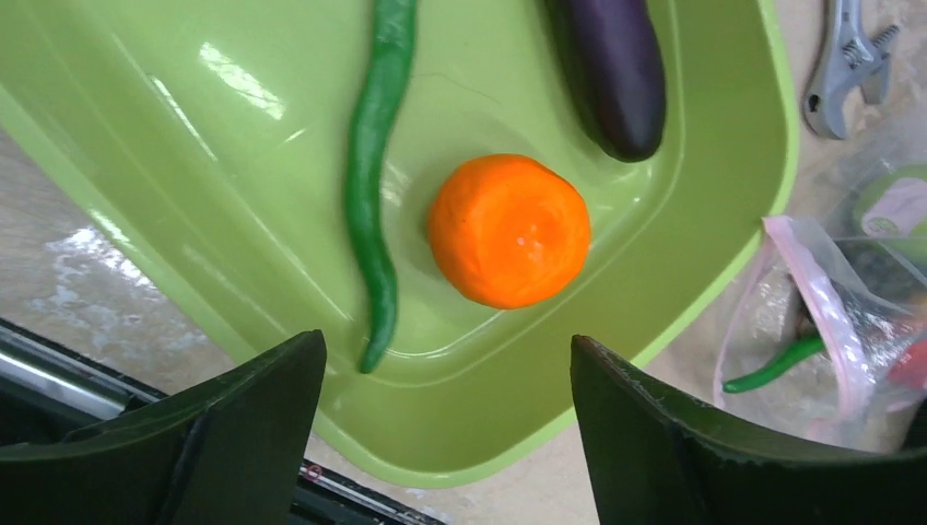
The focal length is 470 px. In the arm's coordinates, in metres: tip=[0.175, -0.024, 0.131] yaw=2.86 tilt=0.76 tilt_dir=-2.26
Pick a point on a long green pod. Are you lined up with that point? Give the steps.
Long green pod: at (380, 290)
Where the gripper would land if lowered straight down: (383, 280)
Offset right in the picture ≈ -0.001 m
Offset up in the picture ≈ -0.005 m
Picture right, in the arm's axes = (cos(yaw), sin(yaw)) = (cos(2.86), sin(2.86)) = (-0.961, 0.278)
Picture up, in the arm's axes = (-sin(yaw), cos(yaw)) = (-0.278, -0.961)
Move = offset right * picture right + offset up * picture up = -0.001 * (-0.961, 0.278) + (-0.005) * (-0.278, -0.961) = (0.002, 0.005) m
New position = tip + move = (0.175, -0.024) + (0.002, 0.005) = (0.177, -0.019) m
Length of the move = sqrt(0.002^2 + 0.005^2) = 0.005 m
Lined up (within 0.02 m)? 0.005 < 0.02, so yes
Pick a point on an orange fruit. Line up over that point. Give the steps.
Orange fruit: at (509, 232)
Where the gripper would land if lowered straight down: (383, 280)
Offset right in the picture ≈ 0.051 m
Offset up in the picture ≈ 0.028 m
Picture right, in the arm's axes = (cos(yaw), sin(yaw)) = (cos(2.86), sin(2.86)) = (-0.961, 0.278)
Picture up, in the arm's axes = (-sin(yaw), cos(yaw)) = (-0.278, -0.961)
Move = offset right * picture right + offset up * picture up = 0.051 * (-0.961, 0.278) + 0.028 * (-0.278, -0.961) = (-0.057, -0.013) m
New position = tip + move = (0.175, -0.024) + (-0.057, -0.013) = (0.118, -0.037) m
Length of the move = sqrt((-0.057)^2 + (-0.013)^2) = 0.058 m
Lined up already (within 0.02 m)? 0.058 >= 0.02, so no
